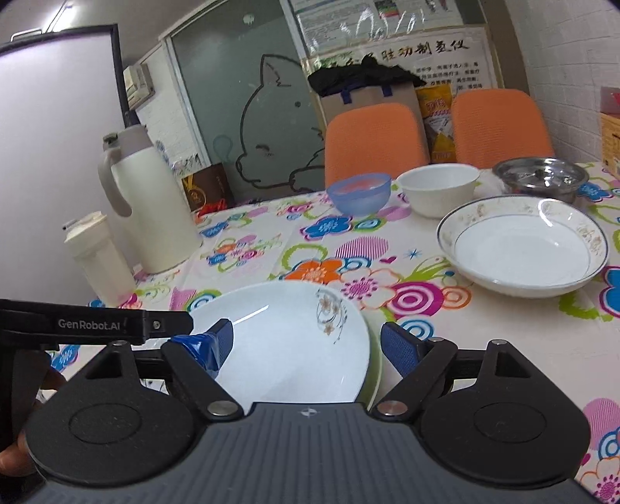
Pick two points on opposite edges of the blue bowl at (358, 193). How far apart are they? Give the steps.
Physical span ≈ 8.4 cm
Opposite edges: (333, 203), (390, 187)
Apparent span = √((390 − 333)² + (203 − 187)²) = 59 px
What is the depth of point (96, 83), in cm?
50.0
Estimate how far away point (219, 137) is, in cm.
165.7
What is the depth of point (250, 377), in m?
0.18
